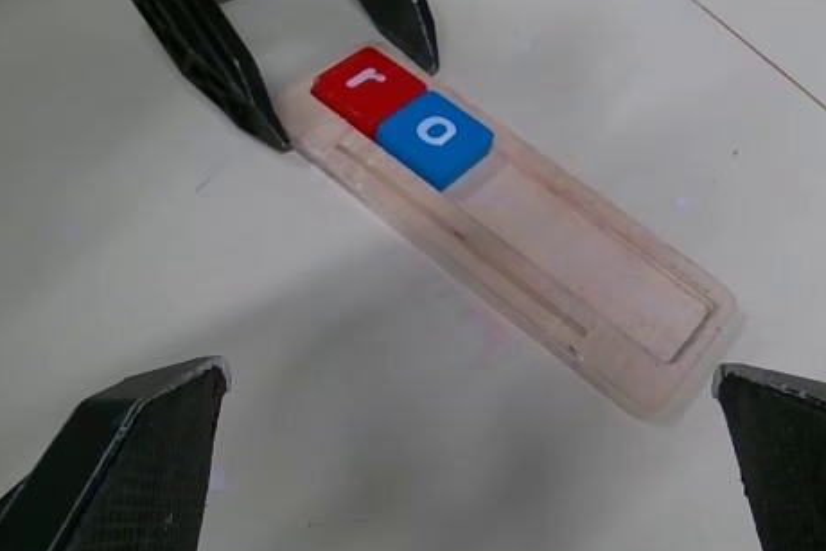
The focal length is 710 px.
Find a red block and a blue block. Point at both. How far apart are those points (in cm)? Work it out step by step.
Red block: at (367, 88), depth ≈ 25.8 cm
Blue block: at (431, 135), depth ≈ 25.2 cm
Gap across the image ≈ 3.0 cm
Depth gap = 25.8 − 25.2 = 0.6 cm
Distance = √(gap across the image² + depth gap²) = √(3.0² + 0.6²) = 3.1 cm
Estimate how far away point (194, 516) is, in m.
0.090
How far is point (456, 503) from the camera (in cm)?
19.4
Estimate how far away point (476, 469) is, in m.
0.201
